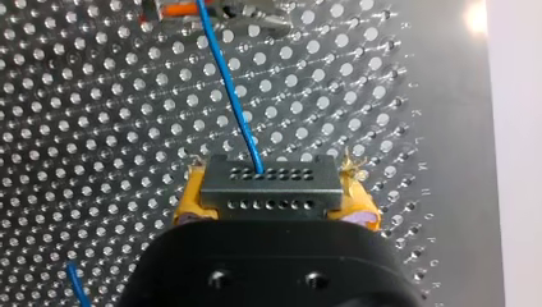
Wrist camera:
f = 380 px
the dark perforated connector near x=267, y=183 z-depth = 11.9 cm
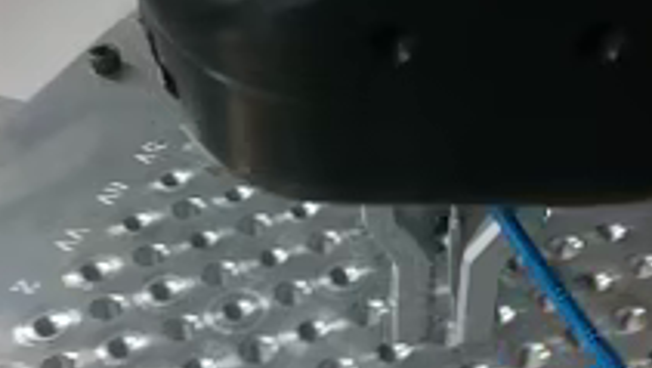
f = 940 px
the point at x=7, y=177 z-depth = 27.4 cm
